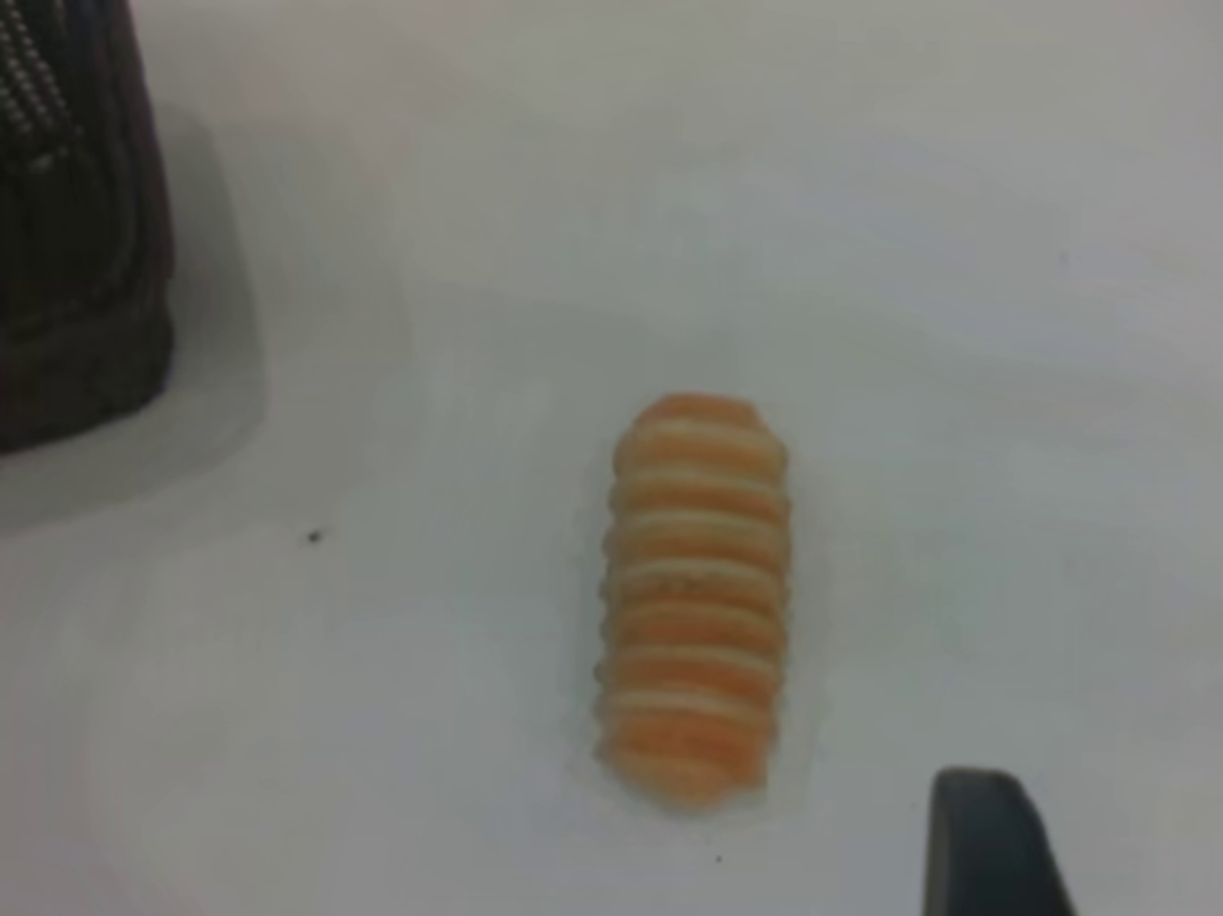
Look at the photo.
> To reach the basket at <110, 304> from the image centre, should the gripper move away from or towards the image's right edge?
away from
> If you had to point to where the basket at <110, 304> is, would you point right or left of centre?
left
